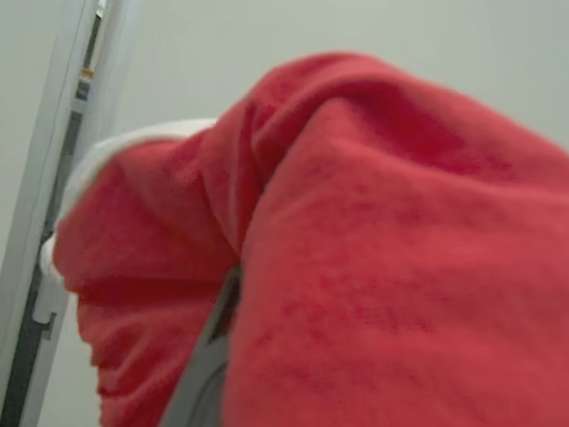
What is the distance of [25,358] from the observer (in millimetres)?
516

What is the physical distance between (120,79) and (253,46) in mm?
172

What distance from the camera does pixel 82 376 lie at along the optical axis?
54.6 centimetres

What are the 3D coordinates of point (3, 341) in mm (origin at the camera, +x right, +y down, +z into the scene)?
(-319, 145, 500)

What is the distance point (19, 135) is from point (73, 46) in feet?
0.372

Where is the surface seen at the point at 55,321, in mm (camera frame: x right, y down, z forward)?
(-271, 127, 526)

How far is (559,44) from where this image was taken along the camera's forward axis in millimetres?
890

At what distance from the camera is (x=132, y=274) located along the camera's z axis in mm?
110

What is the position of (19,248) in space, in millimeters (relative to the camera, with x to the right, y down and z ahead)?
(-296, 39, 501)

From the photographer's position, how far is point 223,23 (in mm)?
581

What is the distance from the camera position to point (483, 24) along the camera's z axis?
2.589 feet

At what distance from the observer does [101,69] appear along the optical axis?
524mm

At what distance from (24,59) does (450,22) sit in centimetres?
61.3

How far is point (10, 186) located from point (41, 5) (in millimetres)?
193

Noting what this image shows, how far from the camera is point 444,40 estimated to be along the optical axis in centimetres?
75.6

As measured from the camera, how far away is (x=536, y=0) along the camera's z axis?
84.6 centimetres

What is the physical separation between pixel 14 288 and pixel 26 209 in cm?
9.0

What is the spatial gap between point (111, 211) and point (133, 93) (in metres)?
0.470
